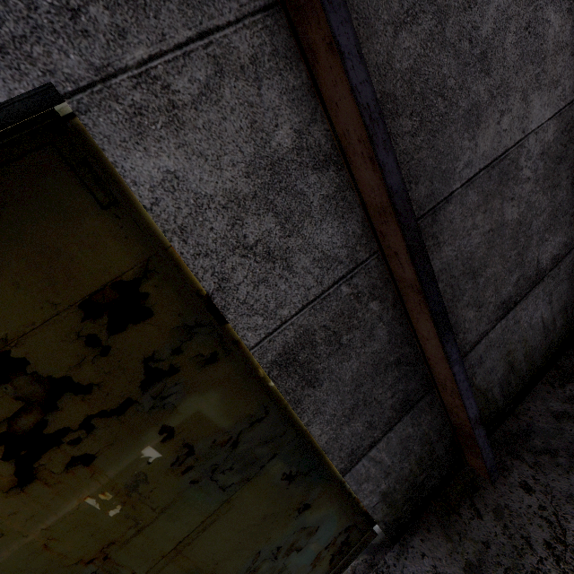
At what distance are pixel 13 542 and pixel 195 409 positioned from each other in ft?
3.53

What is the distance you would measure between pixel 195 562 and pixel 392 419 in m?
1.72

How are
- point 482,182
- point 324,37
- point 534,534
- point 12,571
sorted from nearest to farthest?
1. point 324,37
2. point 12,571
3. point 482,182
4. point 534,534

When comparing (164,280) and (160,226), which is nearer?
(160,226)

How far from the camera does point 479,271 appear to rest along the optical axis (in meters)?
2.29

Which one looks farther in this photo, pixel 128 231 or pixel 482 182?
pixel 482 182

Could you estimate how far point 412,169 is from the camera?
1.81 m

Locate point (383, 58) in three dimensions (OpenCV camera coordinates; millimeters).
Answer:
(529, -1251, 1573)

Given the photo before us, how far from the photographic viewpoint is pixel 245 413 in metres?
1.92

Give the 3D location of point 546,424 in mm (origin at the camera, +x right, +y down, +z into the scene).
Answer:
(2513, 1332, 2777)

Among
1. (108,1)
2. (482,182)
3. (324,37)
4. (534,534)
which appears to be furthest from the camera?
(534,534)

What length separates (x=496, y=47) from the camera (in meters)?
1.89

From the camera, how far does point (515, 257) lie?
96.8 inches

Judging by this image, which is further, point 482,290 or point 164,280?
point 482,290

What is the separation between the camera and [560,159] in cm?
244

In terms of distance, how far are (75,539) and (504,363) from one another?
3.52 m

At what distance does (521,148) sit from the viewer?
2.20 meters

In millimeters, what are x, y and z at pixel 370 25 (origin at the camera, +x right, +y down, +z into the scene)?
(440, -1371, 1505)

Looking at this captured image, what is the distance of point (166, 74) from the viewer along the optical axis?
3.88 ft

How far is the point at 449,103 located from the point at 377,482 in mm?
2787

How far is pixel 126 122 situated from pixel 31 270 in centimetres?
79

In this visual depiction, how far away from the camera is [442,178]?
1932mm

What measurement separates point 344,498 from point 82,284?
2.63 metres
